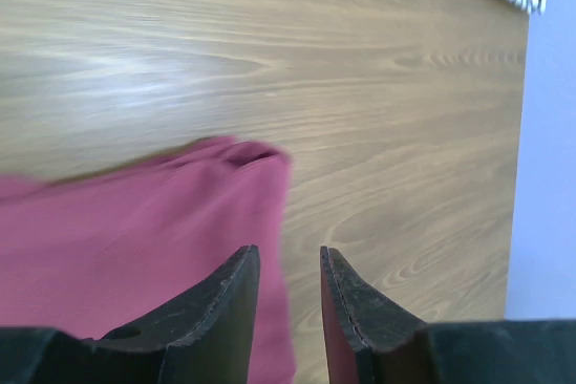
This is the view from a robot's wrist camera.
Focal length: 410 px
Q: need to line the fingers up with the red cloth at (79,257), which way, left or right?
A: left
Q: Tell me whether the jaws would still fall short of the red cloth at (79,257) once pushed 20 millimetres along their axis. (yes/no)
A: yes
